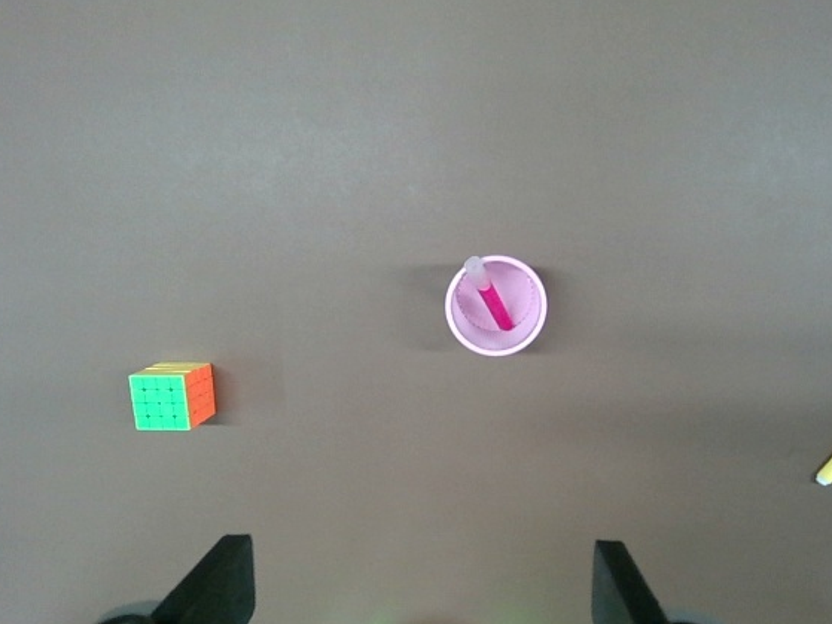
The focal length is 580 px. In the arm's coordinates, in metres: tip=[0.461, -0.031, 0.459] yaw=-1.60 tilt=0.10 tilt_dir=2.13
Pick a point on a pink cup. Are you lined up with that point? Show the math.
Pink cup: at (506, 341)
Where the gripper would land: (485, 352)
Offset right in the image ≈ 0.022 m
Offset up in the image ≈ 0.020 m
Image right, in the arm's axes = (cos(yaw), sin(yaw)) = (cos(-1.60), sin(-1.60)) = (-0.029, -1.000)
Image up, in the arm's axes = (-sin(yaw), cos(yaw)) = (1.000, -0.029)
Move = offset right · image right + offset up · image up = 0.022 · (-0.029, -1.000) + 0.020 · (1.000, -0.029) = (0.019, -0.023) m
Goal = tip + move = (0.461, -0.031) + (0.019, -0.023) = (0.480, -0.054) m
Distance to move = √(0.019² + (-0.023)²) = 0.030 m
Lined up (within 0.02 m)? 0.030 ≥ 0.02, so no
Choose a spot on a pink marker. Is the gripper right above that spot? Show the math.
Pink marker: at (477, 271)
Where the gripper would land: (485, 352)
Offset right in the image ≈ -0.003 m
Offset up in the image ≈ 0.086 m
Image right, in the arm's axes = (cos(yaw), sin(yaw)) = (cos(-1.60), sin(-1.60)) = (-0.029, -1.000)
Image up, in the arm's axes = (-sin(yaw), cos(yaw)) = (1.000, -0.029)
Move = offset right · image right + offset up · image up = -0.003 · (-0.029, -1.000) + 0.086 · (1.000, -0.029) = (0.086, 0.001) m
Goal = tip + move = (0.461, -0.031) + (0.086, 0.001) = (0.547, -0.030) m
Distance to move = √(0.086² + 0.001²) = 0.086 m
Lined up (within 0.02 m)? 0.086 ≥ 0.02, so no
